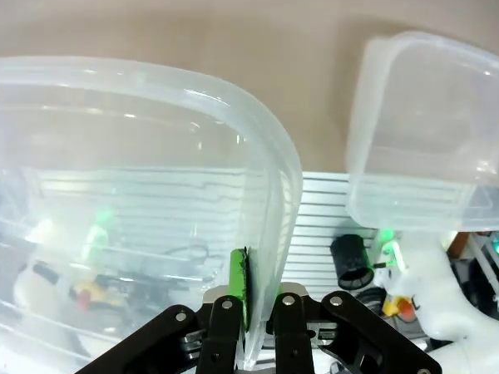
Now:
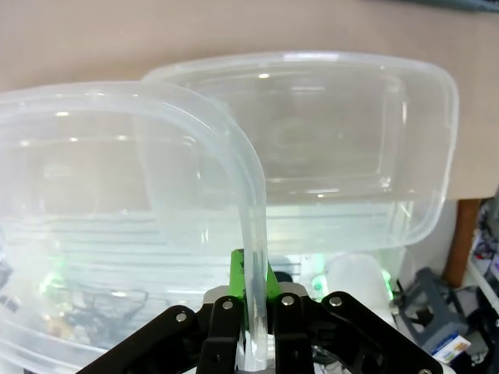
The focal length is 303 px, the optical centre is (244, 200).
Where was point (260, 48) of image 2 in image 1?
[449, 30]
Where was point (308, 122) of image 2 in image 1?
[464, 107]
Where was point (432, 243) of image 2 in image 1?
hidden
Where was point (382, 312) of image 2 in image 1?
[453, 280]
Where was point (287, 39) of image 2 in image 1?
[469, 30]
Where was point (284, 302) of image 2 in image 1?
on the gripper
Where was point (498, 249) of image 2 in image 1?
hidden
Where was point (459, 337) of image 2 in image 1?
hidden
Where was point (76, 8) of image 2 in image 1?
out of view
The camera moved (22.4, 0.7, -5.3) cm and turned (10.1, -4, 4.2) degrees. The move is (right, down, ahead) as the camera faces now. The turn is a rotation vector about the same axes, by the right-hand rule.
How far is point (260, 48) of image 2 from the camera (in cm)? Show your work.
In image 1: (449, 30)
Lens distortion: too large to triangulate
Depth by eye ≈ 32.1 cm
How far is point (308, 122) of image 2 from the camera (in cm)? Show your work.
In image 1: (464, 107)
Lens distortion: too large to triangulate
Depth by eye ≈ 36.1 cm
